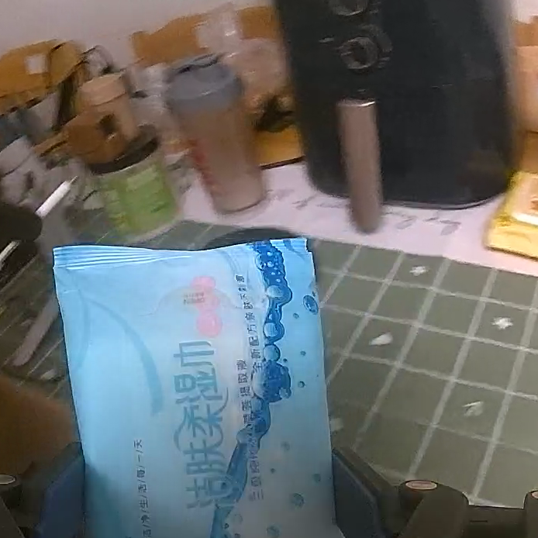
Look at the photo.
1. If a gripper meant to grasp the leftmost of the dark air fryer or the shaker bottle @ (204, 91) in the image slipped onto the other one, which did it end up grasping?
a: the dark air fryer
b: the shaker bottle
a
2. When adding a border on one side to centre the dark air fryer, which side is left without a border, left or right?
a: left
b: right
a
